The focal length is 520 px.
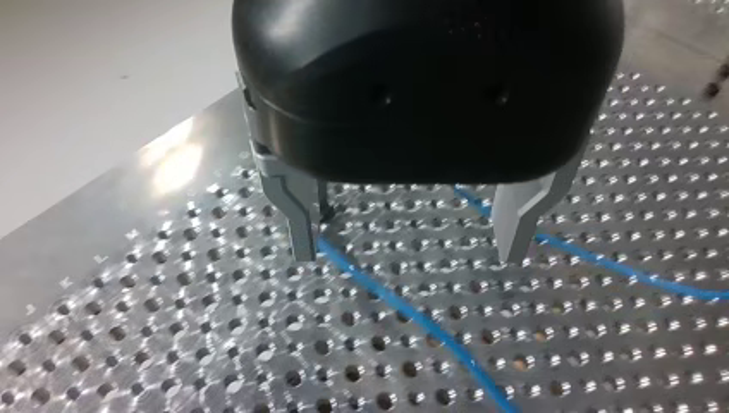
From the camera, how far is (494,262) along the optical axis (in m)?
0.29

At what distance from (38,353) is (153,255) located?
0.07 m

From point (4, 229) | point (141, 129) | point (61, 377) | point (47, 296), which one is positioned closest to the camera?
point (61, 377)

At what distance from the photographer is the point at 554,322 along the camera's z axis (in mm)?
277

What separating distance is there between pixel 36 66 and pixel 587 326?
40.0 cm

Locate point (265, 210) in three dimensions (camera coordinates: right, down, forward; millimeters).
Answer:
(-62, -7, 307)

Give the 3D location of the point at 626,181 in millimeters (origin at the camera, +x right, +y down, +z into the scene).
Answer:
(164, -26, 336)

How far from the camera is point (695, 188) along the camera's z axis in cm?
33.6

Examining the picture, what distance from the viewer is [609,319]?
0.28 metres

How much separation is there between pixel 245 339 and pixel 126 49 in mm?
254

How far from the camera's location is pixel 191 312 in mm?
267

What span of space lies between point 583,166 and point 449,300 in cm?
13.8

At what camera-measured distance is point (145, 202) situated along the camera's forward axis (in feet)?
1.00

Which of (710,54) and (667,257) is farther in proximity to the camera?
(710,54)

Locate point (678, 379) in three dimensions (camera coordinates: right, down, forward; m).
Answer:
(0.154, 0.078, 0.263)

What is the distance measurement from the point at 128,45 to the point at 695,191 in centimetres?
40.7

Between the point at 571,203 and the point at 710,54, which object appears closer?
the point at 571,203

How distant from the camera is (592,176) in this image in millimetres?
336

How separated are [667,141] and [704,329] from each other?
0.459 feet

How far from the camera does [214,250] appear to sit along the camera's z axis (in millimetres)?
289

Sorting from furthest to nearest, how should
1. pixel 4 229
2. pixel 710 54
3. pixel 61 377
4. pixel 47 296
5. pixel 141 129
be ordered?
pixel 710 54
pixel 141 129
pixel 4 229
pixel 47 296
pixel 61 377

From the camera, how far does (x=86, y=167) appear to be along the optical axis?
317mm

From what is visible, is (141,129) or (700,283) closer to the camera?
(700,283)
